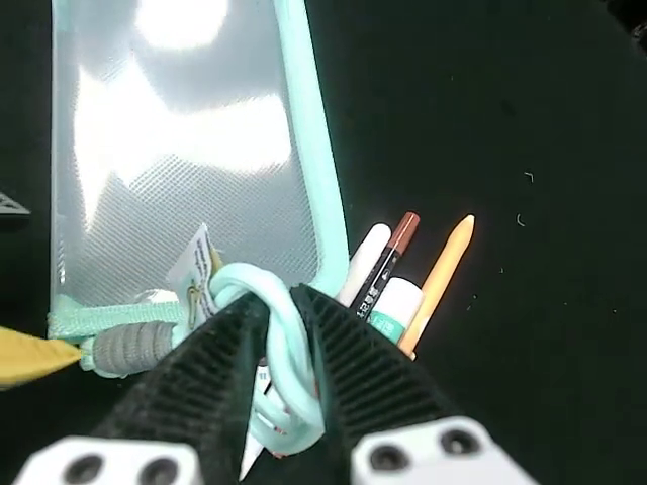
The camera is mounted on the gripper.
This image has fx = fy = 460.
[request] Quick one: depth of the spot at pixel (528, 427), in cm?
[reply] Approx. 24.9 centimetres.
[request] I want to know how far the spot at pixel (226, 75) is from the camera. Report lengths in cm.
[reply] Approx. 24.8 centimetres.
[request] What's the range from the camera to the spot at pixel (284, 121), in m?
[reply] Approx. 0.249 metres.
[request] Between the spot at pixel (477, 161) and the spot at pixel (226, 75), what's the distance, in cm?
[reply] Approx. 15.6 centimetres.
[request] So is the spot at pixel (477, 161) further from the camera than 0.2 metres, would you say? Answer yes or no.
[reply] Yes.
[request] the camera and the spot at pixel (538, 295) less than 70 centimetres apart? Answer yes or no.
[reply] Yes.
